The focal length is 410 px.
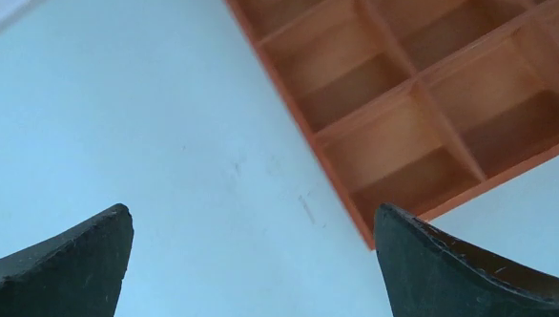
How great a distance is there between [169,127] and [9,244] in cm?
21.4

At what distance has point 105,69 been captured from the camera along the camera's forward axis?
400 mm

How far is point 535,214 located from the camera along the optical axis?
0.317 meters

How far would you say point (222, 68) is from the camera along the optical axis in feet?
1.232

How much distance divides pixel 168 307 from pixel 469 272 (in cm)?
33.2

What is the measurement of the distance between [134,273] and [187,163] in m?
0.115

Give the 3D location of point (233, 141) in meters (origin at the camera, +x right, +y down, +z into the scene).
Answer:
(-0.042, -0.015, 0.368)

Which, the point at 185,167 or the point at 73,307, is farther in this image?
the point at 185,167

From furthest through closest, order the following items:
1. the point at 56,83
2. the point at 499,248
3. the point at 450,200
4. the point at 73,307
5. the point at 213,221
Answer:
the point at 56,83
the point at 213,221
the point at 499,248
the point at 450,200
the point at 73,307

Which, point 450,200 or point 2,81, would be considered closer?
point 450,200

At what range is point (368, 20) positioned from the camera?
328 millimetres

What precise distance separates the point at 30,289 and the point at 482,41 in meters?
0.314

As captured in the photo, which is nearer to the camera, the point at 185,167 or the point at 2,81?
the point at 185,167

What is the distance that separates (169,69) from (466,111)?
0.849 feet

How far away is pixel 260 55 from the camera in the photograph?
1.088 feet

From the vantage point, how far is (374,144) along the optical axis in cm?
33.0

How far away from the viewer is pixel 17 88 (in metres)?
0.418

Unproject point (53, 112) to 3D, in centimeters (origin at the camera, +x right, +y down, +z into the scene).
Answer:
(-23.3, -4.8, 40.7)

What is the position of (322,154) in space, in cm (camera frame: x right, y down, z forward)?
(3.3, -0.3, 32.3)

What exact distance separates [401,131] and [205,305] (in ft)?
0.730

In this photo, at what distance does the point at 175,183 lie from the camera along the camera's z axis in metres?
0.375

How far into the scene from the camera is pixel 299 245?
0.348 meters

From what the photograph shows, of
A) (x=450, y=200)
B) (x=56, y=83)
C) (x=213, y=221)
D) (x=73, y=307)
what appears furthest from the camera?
(x=56, y=83)
